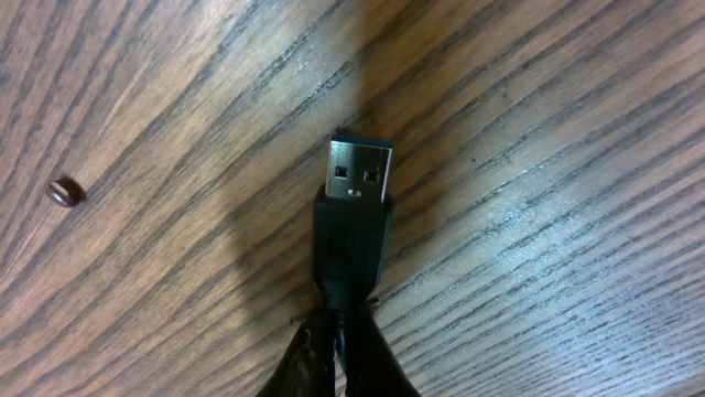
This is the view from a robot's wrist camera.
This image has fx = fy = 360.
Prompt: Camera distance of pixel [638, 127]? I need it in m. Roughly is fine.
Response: approx. 0.07 m

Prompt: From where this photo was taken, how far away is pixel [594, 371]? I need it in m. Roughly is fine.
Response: approx. 0.10 m

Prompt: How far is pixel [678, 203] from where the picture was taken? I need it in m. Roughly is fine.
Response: approx. 0.07 m

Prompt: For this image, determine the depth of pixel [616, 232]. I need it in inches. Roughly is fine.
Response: approx. 3 in

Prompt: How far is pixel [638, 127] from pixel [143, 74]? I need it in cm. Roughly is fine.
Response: approx. 10 cm

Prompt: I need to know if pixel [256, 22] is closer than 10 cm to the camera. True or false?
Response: true

